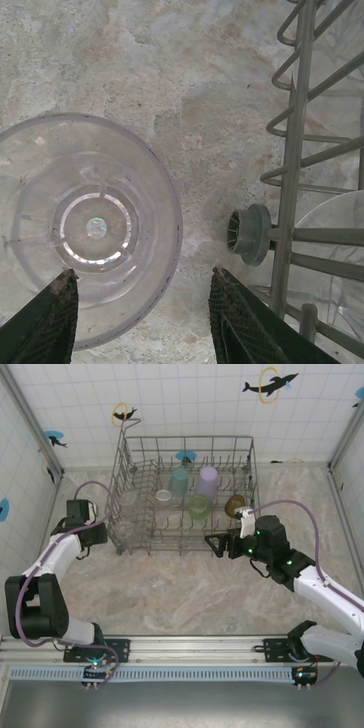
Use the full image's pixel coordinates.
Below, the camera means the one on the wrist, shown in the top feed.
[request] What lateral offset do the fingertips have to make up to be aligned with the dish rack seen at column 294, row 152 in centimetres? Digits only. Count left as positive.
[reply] -6.3
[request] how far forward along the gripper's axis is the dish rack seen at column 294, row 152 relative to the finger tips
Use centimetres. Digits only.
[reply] 4.8
